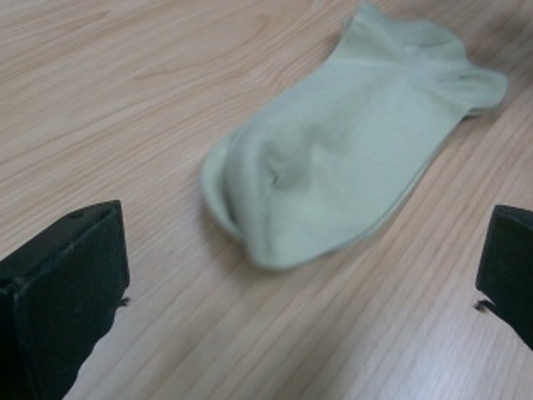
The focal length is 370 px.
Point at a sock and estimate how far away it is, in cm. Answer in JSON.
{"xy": [351, 144], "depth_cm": 17.9}
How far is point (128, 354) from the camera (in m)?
0.120
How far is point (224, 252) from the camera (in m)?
0.144
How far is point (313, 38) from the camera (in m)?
0.231
